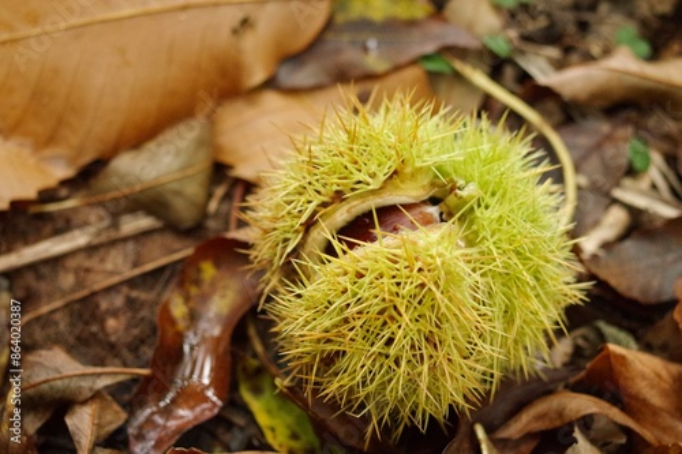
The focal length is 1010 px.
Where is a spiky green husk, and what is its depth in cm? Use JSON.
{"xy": [416, 278], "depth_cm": 17.3}
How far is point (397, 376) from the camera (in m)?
0.178
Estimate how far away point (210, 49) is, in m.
0.231
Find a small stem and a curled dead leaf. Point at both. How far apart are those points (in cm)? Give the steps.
Small stem: at (531, 119), depth ≈ 24.0 cm
Curled dead leaf: at (367, 52), depth ≈ 24.1 cm
Gap across the image ≈ 4.2 cm
Depth gap = 24.1 - 24.0 = 0.1 cm
Distance = sqrt(gap across the image^2 + depth gap^2) = sqrt(4.2^2 + 0.1^2) = 4.2 cm
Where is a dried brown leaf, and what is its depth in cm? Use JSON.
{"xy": [289, 117], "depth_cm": 23.3}
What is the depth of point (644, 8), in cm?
26.4
